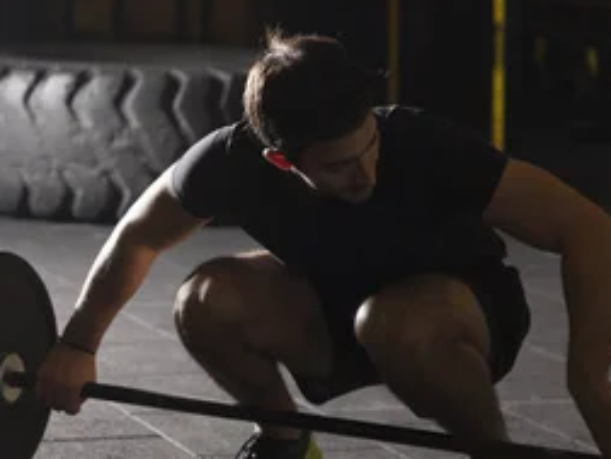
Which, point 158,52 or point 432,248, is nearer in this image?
point 432,248

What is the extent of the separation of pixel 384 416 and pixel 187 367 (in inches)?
22.3

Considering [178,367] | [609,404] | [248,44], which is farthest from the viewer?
[248,44]

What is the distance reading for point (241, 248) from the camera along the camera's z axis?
615cm

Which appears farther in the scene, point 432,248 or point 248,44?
point 248,44

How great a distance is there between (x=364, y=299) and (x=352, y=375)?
0.46 feet

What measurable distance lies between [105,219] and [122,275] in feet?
10.9

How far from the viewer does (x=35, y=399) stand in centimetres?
351

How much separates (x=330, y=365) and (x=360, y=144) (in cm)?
47

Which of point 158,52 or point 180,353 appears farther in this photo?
point 158,52

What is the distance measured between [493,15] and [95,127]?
2.23m

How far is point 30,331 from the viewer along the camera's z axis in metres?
3.45

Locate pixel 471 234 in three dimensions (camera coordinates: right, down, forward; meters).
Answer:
(0.22, 0.01, 3.17)

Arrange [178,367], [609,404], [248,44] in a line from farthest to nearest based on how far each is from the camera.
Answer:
[248,44], [178,367], [609,404]

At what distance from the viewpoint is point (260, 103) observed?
9.46 ft

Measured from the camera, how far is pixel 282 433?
3.40 m

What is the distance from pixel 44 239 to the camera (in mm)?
6259

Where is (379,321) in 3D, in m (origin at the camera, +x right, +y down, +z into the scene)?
(0.10, 0.12, 3.10)

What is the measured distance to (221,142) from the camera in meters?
3.14

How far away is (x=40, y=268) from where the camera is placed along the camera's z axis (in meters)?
5.77

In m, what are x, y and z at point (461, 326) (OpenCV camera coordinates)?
(0.20, 0.13, 3.10)

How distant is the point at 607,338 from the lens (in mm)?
2872

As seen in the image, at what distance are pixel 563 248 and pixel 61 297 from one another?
2560 millimetres
